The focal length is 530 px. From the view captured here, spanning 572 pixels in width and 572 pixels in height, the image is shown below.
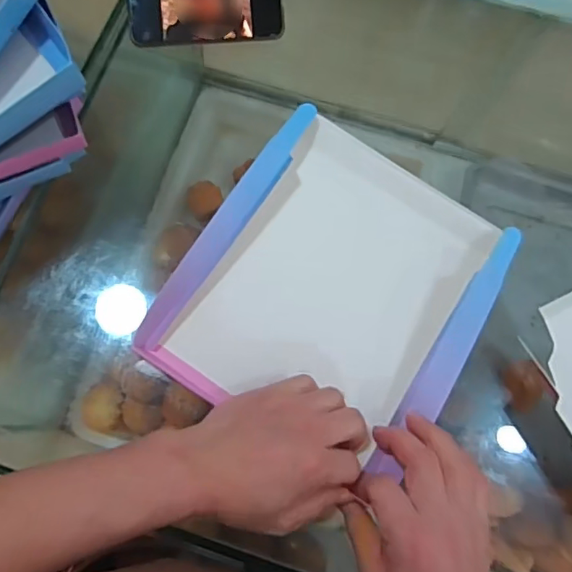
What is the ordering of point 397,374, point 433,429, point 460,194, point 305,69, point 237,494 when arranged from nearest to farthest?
point 237,494, point 433,429, point 397,374, point 460,194, point 305,69

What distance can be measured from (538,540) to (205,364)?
49.0 cm

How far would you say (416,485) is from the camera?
0.393m

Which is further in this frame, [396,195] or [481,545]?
[396,195]

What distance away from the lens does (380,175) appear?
509 mm

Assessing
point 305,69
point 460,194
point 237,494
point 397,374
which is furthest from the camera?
point 305,69

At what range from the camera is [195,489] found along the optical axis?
0.359 m

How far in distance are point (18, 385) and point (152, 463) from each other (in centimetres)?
43.4

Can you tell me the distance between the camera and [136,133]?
78.8 cm

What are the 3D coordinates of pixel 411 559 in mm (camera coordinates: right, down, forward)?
(82, 180, 375)

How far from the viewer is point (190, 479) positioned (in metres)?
0.360

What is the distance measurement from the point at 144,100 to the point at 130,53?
7.4 centimetres

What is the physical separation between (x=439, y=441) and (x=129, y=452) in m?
0.225

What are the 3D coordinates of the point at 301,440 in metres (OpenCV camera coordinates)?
(0.009, 0.105, 0.376)

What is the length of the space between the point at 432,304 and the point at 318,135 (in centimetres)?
19.0

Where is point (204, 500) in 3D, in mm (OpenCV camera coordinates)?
(-55, 142, 360)

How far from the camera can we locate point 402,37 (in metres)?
1.451

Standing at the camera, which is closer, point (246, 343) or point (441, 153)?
point (246, 343)

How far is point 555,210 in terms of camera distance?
88.3 cm

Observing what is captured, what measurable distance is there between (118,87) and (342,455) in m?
0.618

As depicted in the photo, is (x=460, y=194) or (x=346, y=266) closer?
(x=346, y=266)

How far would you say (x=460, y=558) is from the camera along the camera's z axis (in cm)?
37.7

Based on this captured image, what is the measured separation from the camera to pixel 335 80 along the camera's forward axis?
1.514 metres
